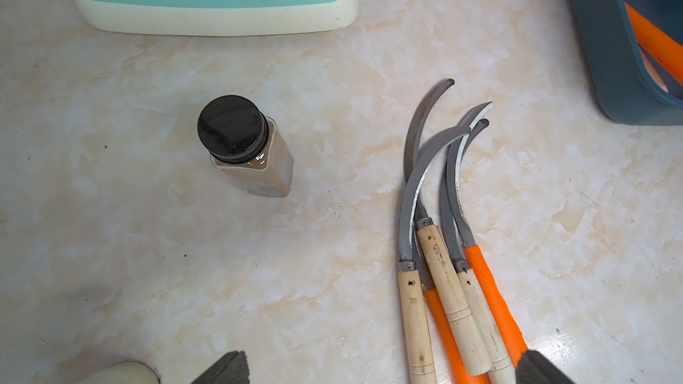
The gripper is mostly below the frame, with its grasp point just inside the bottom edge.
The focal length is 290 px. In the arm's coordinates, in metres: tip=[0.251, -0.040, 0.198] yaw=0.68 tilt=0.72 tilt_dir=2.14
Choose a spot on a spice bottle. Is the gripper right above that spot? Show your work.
Spice bottle: pixel (242, 138)
Going straight down, the gripper lands at: (361, 312)
Error right in the picture ≈ -0.083 m
Error up in the picture ≈ 0.114 m
Picture right, in the arm's axes = (cos(yaw), sin(yaw)) = (cos(0.68), sin(0.68)) = (0.778, 0.629)
Picture up, in the arm's axes = (-sin(yaw), cos(yaw)) = (-0.629, 0.778)
Move = error right × picture right + error up × picture up = -0.083 × (0.778, 0.629) + 0.114 × (-0.629, 0.778) = (-0.136, 0.036) m
Goal = tip + move = (0.251, -0.040) + (-0.136, 0.036) = (0.115, -0.004) m
Length of the move = √((-0.136)² + 0.036²) = 0.141 m
Lined up (within 0.02 m)? 0.141 ≥ 0.02, so no
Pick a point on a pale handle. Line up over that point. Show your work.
Pale handle: pixel (417, 332)
Going straight down, the gripper lands at: (361, 312)
Error right in the picture ≈ 0.049 m
Error up in the picture ≈ -0.015 m
Picture right, in the arm's axes = (cos(yaw), sin(yaw)) = (cos(0.68), sin(0.68)) = (0.778, 0.629)
Picture up, in the arm's axes = (-sin(yaw), cos(yaw)) = (-0.629, 0.778)
Move = error right × picture right + error up × picture up = 0.049 × (0.778, 0.629) + (-0.015) × (-0.629, 0.778) = (0.048, 0.019) m
Goal = tip + move = (0.251, -0.040) + (0.048, 0.019) = (0.299, -0.021) m
Length of the move = √(0.048² + 0.019²) = 0.052 m
Lined up before the move (within 0.02 m)? 0.052 ≥ 0.02, so no
